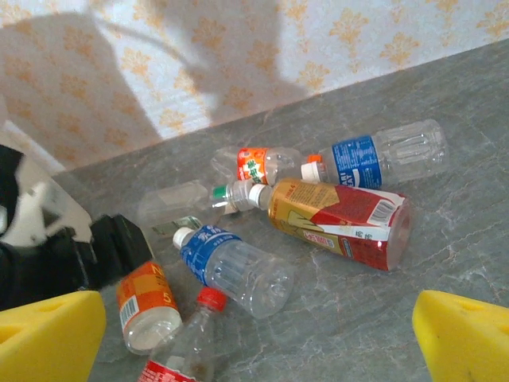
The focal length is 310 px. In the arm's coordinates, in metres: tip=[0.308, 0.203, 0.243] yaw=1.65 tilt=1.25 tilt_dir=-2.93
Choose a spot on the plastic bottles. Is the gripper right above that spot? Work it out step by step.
Plastic bottles: at (338, 215)
Where the gripper would land: below the image
Error right in the image ≈ 0.019 m
Error up in the image ≈ 0.152 m
Image right, in the arm's axes = (cos(yaw), sin(yaw)) = (cos(1.65), sin(1.65)) = (-0.079, 0.997)
Image up, in the arm's axes = (-sin(yaw), cos(yaw)) = (-0.997, -0.079)
Move = error right × image right + error up × image up = 0.019 × (-0.079, 0.997) + 0.152 × (-0.997, -0.079) = (-0.153, 0.007) m
Goal = tip + move = (0.308, 0.203) + (-0.153, 0.007) = (0.155, 0.210) m
Length of the move = √((-0.153)² + 0.007²) = 0.153 m
Lined up (within 0.02 m)? 0.153 ≥ 0.02, so no
